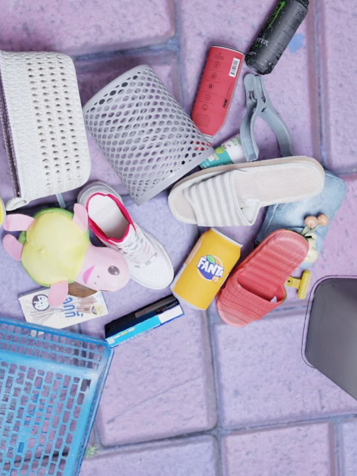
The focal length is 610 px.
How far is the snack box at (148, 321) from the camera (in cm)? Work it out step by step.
Edges: (105, 338), (180, 303)
Physical size ≈ 15.2 cm
Size in pixels = √((180 − 105)² + (338 − 303)²) = 83 px
Distance from the camera = focal length × physical size / size in pixels = 610 × 15.2 / 83 = 111.7 cm
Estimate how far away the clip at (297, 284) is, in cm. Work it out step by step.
Edges: (303, 270), (303, 299)
Physical size ≈ 5.5 cm
Size in pixels = 299 − 270 = 29 px
Distance from the camera = focal length × physical size / size in pixels = 610 × 5.5 / 29 = 115.7 cm
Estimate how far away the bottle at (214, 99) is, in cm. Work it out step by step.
Edges: (228, 48), (203, 134)
Physical size ≈ 15.6 cm
Size in pixels = √((228 − 203)² + (134 − 48)²) = 90 px
Distance from the camera = focal length × physical size / size in pixels = 610 × 15.6 / 90 = 105.7 cm
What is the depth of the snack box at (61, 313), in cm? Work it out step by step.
Edges: (20, 306), (108, 312)
Physical size ≈ 16.3 cm
Size in pixels = √((108 − 20)² + (312 − 306)²) = 88 px
Distance from the camera = focal length × physical size / size in pixels = 610 × 16.3 / 88 = 113.0 cm
